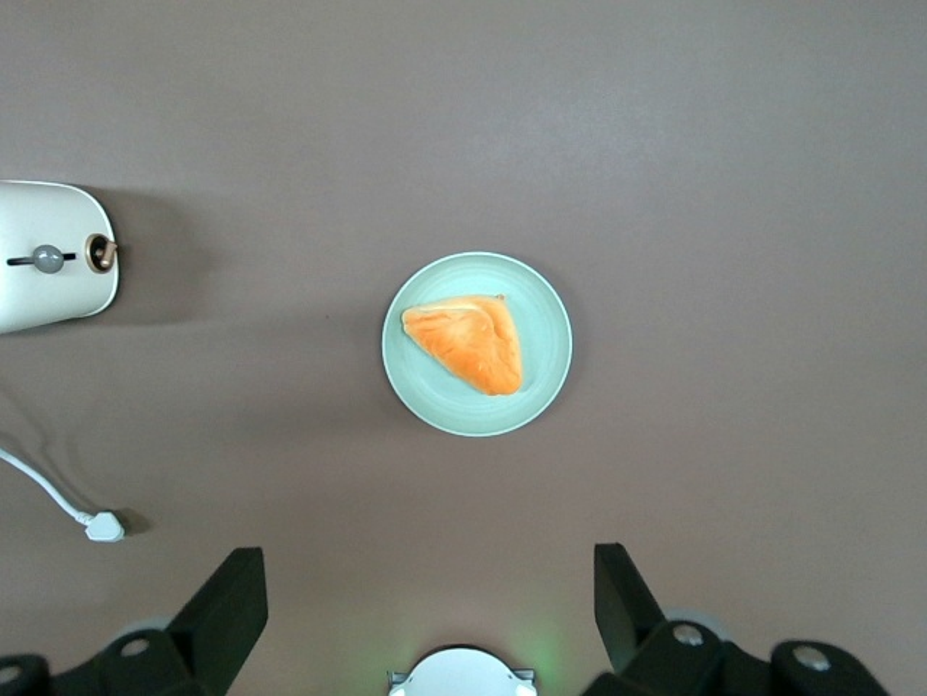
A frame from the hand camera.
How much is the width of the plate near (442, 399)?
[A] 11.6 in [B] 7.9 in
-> [B] 7.9 in
